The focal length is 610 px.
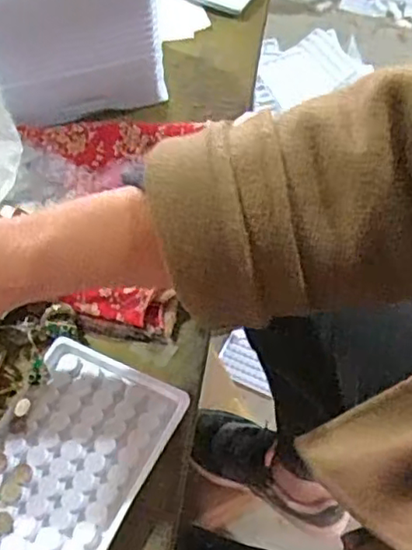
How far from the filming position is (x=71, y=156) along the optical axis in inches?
18.35

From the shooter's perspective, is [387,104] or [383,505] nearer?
[387,104]

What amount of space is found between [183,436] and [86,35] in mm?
289

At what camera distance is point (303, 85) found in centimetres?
112.0

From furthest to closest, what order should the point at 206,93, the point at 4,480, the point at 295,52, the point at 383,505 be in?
the point at 295,52
the point at 206,93
the point at 383,505
the point at 4,480

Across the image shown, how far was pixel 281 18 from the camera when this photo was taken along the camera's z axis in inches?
69.45

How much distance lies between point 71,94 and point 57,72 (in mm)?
23

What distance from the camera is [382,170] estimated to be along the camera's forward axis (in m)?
0.266

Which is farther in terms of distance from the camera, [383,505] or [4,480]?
[383,505]

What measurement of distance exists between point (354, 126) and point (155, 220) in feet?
0.315

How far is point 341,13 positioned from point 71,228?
173.4 cm

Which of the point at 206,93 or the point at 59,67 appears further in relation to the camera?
the point at 206,93

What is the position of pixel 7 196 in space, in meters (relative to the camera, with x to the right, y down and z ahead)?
(-0.139, -0.055, 0.429)

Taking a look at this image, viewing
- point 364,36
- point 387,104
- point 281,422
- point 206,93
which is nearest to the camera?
point 387,104

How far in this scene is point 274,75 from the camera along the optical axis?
1116 mm

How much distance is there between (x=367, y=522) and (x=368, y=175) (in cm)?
22.6

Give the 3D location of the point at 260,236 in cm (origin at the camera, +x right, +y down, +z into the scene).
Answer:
(2.3, -1.6, 26.9)

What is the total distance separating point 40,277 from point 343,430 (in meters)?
0.285

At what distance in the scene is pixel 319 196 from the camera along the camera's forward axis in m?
0.270

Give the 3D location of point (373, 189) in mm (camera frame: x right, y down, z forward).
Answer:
(71, -36, 267)

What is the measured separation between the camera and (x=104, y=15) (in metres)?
0.435

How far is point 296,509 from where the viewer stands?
0.761m

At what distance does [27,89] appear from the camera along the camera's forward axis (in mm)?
472
